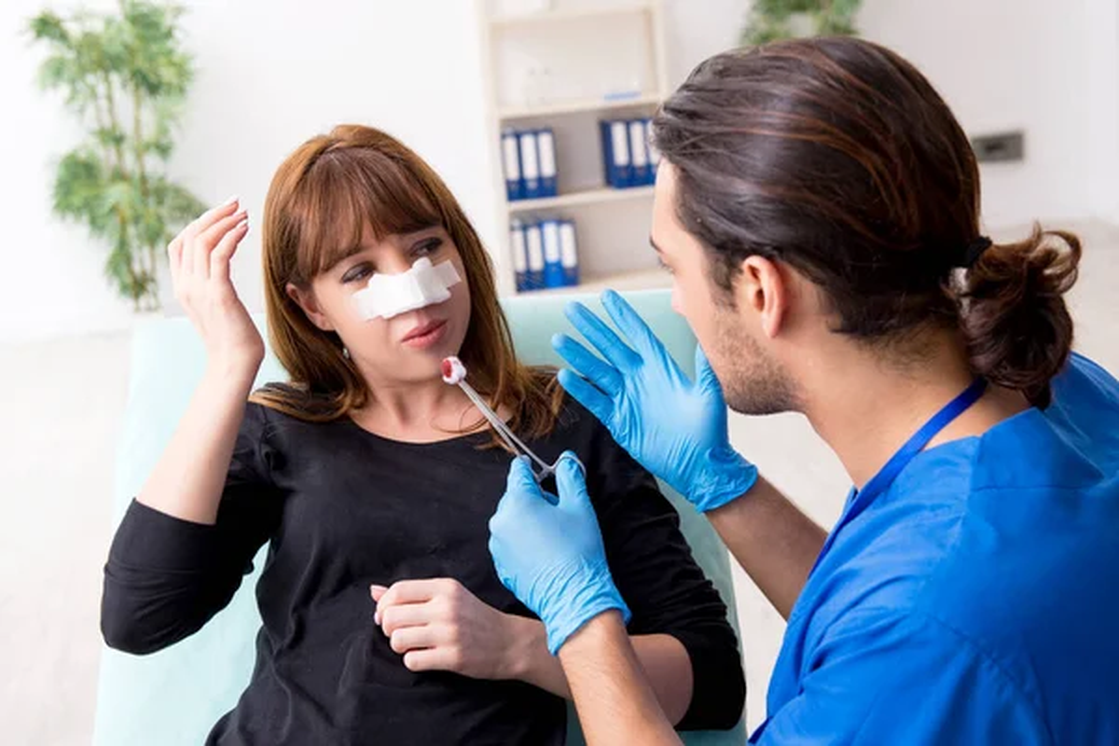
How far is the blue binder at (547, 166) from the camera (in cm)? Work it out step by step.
Edge pixels: (546, 128), (549, 197)
Real span ≈ 24.3 cm
Apparent span = √((549 - 546)² + (197 - 128)²) = 69 px
Focal length ≈ 1360 px
Distance = focal length · real span / apparent span = 1360 · 24.3 / 69 = 479.0 cm
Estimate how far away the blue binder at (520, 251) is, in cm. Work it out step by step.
Edge pixels: (515, 220), (522, 292)
Real span ≈ 26.0 cm
Apparent span = √((522 - 515)² + (292 - 220)²) = 72 px
Distance = focal length · real span / apparent span = 1360 · 26.0 / 72 = 491.1 cm
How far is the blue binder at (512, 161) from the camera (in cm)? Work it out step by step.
Edge pixels: (509, 130), (515, 200)
Real span ≈ 25.1 cm
Apparent span = √((515 - 509)² + (200 - 130)²) = 70 px
Distance = focal length · real span / apparent span = 1360 · 25.1 / 70 = 487.7 cm
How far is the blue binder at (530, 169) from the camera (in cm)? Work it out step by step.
Edge pixels: (527, 131), (532, 198)
Real span ≈ 23.9 cm
Apparent span = √((532 - 527)² + (198 - 131)²) = 67 px
Distance = focal length · real span / apparent span = 1360 · 23.9 / 67 = 485.1 cm
